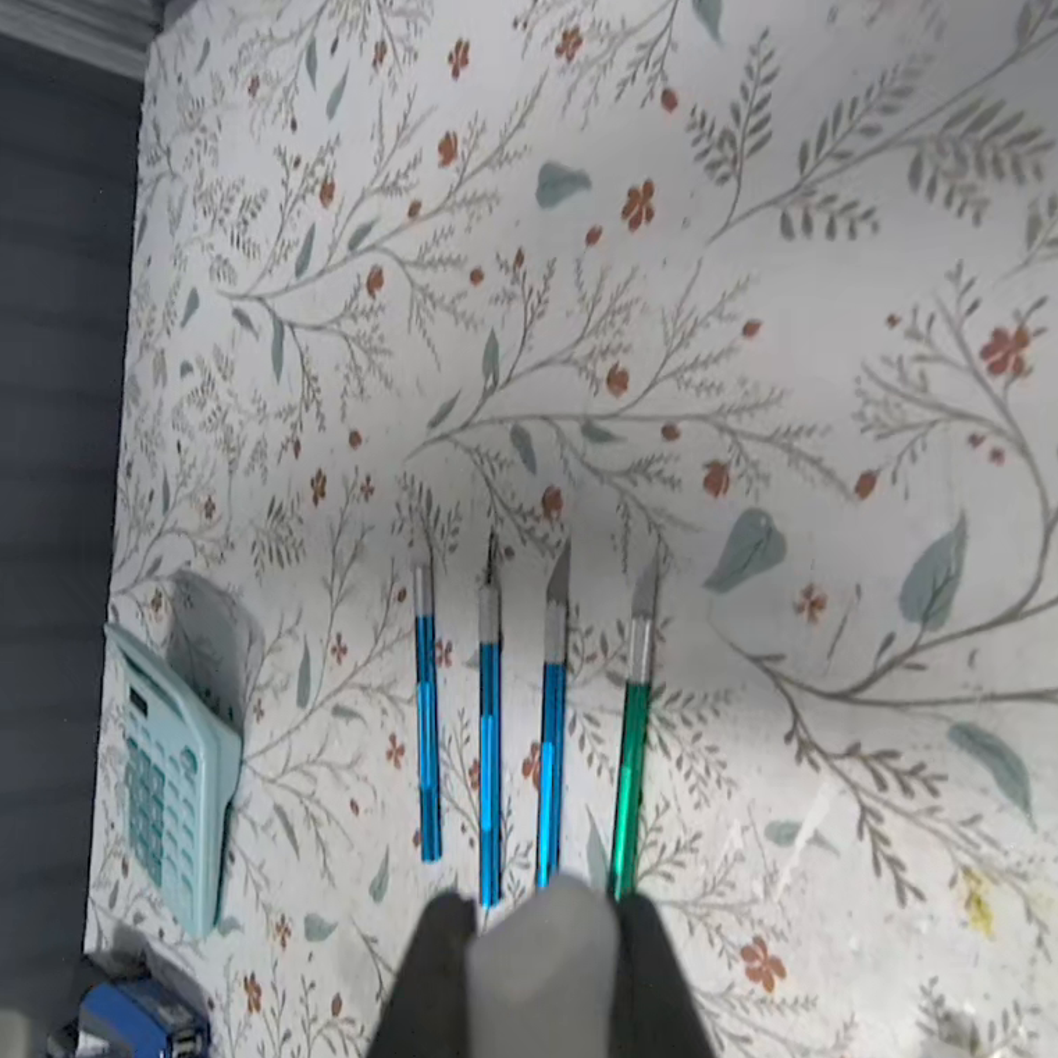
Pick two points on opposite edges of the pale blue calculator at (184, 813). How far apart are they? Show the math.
Physical size ~ 14.6 cm
Edge pixels: (171, 666), (196, 937)
Apparent size = sqrt((196 - 171)**2 + (937 - 666)**2) = 272 px
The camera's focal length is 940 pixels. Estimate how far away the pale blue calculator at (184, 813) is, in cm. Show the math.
Depth = focal length * physical size / apparent size = 940 * 14.6 / 272 = 50.5 cm
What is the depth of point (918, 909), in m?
0.249
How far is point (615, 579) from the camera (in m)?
0.337
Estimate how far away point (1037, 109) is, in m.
0.247
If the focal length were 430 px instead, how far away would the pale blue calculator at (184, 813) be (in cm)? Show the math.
Depth = focal length * physical size / apparent size = 430 * 14.6 / 272 = 23.1 cm
